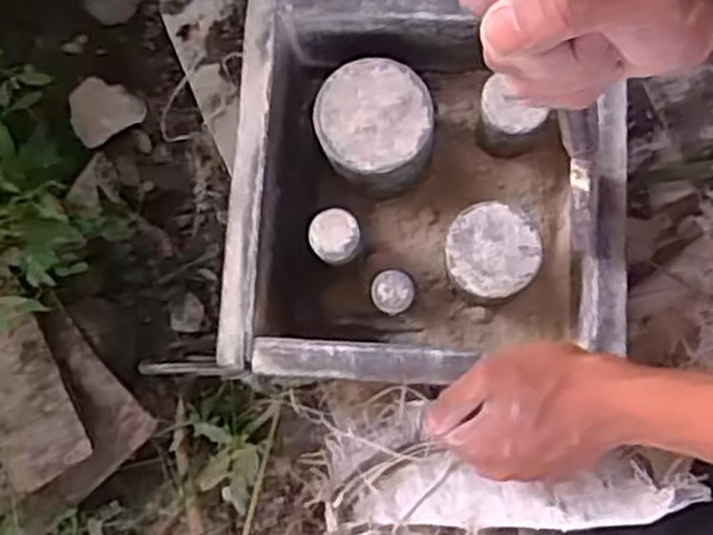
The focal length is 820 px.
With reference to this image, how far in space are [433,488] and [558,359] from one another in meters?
0.169

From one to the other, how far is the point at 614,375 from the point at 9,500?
1.363ft

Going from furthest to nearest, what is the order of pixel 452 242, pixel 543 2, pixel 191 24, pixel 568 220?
pixel 191 24 > pixel 568 220 > pixel 452 242 > pixel 543 2

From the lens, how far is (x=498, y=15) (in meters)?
0.253

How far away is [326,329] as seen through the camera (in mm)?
587

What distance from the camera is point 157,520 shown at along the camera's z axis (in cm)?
62.1

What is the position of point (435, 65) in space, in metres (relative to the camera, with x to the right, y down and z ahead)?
(0.059, -0.150, 0.597)

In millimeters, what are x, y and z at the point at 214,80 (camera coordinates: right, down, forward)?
(-111, -148, 649)

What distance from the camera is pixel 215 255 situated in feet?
2.111

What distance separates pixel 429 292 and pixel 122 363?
22.4 cm

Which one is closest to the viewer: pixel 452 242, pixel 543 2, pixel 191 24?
pixel 543 2

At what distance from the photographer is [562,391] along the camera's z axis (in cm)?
44.9

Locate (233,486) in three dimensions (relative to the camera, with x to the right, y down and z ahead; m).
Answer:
(-0.087, 0.156, 0.622)

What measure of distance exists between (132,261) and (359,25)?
10.25 inches

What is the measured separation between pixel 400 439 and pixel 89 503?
0.744 feet

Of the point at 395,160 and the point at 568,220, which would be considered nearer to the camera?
the point at 395,160

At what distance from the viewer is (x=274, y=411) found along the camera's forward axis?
624 mm

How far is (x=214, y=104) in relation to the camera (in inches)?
25.41

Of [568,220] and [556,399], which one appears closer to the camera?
[556,399]

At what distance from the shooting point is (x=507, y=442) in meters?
0.467

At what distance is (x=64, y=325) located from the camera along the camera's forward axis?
60.5 cm

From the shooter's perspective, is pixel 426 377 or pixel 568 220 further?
pixel 568 220

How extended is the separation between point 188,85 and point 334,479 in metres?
0.318
